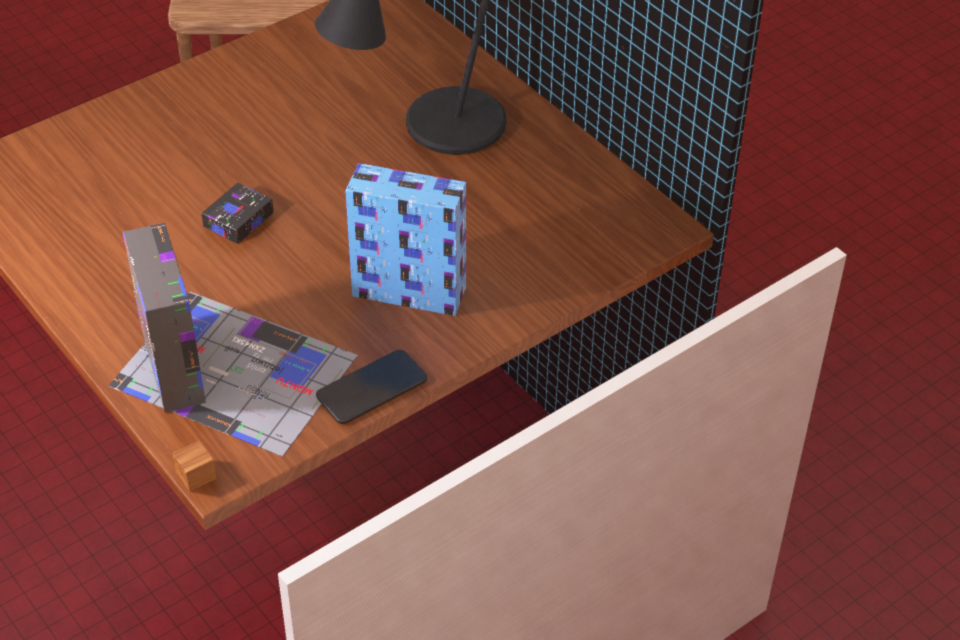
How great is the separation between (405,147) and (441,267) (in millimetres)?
396

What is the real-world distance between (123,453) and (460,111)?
1.028 m

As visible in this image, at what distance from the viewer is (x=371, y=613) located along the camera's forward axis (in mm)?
2186

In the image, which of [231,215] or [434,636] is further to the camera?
[231,215]

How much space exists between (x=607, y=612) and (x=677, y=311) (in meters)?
0.520

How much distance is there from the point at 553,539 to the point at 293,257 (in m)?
0.598

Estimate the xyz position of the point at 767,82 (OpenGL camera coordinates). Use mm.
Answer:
(699, 577, -4125)

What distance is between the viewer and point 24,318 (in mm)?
3551

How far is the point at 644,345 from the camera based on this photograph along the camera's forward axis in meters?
2.958

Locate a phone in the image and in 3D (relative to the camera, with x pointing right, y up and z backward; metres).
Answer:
(371, 386), at (-0.153, -0.094, -2.397)

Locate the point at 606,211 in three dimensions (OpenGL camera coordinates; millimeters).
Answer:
(199, 171, -2670)

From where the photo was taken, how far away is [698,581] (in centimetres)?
279.1

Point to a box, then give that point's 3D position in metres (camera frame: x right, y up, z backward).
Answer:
[407,238], at (-0.103, 0.116, -2.418)

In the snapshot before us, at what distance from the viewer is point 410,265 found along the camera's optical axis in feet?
8.057

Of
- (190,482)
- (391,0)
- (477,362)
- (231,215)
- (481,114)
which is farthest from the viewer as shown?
(391,0)

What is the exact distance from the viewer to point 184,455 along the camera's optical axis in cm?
226.7

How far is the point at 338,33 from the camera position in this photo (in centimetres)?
253.5

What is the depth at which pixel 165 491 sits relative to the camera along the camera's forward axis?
3.236 m

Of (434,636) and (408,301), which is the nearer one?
(434,636)
